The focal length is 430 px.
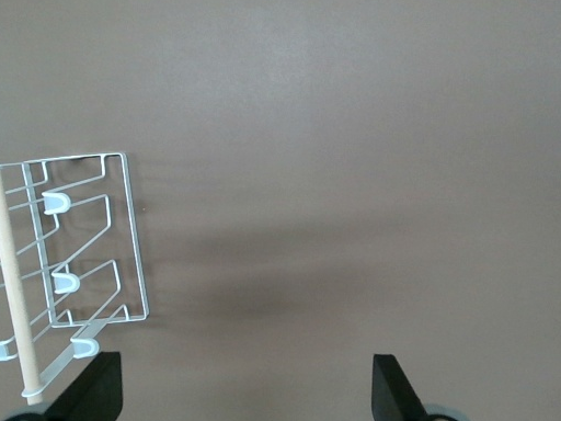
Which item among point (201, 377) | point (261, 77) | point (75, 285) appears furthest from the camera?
point (201, 377)

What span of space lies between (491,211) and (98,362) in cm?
54.4

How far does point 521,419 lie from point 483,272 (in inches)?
9.21

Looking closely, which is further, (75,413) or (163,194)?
(163,194)

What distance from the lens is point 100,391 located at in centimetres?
13.2

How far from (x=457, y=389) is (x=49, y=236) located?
23.73 inches

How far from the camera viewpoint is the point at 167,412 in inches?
24.02

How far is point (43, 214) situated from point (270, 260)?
0.998 ft

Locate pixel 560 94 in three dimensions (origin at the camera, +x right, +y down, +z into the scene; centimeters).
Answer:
(35.5, -14.7, 53.4)

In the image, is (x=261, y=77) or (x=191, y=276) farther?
(x=191, y=276)

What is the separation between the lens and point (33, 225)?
0.553 m

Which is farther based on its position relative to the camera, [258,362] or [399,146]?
[258,362]

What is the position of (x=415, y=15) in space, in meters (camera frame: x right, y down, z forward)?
(0.166, -0.239, 0.514)

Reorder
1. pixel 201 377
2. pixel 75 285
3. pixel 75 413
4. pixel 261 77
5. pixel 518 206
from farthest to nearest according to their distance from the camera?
1. pixel 201 377
2. pixel 518 206
3. pixel 261 77
4. pixel 75 285
5. pixel 75 413

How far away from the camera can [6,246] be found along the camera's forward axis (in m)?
0.369

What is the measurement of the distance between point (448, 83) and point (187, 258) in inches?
15.90

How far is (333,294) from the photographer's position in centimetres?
58.0

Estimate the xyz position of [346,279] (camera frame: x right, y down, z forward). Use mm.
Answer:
(89, 92, 576)

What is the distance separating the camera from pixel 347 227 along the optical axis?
1.846 ft

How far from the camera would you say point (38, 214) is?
0.551 metres

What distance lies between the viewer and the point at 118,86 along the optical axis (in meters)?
0.525

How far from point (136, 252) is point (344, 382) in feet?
1.116

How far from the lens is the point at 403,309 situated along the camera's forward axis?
23.04 inches
